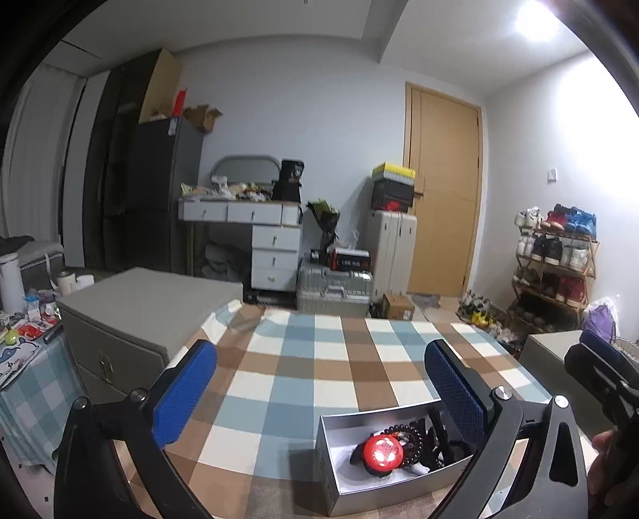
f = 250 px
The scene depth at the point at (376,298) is 1.77 meters.
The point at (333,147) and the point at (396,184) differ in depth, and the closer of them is the point at (396,184).
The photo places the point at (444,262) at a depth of 2.26 meters.
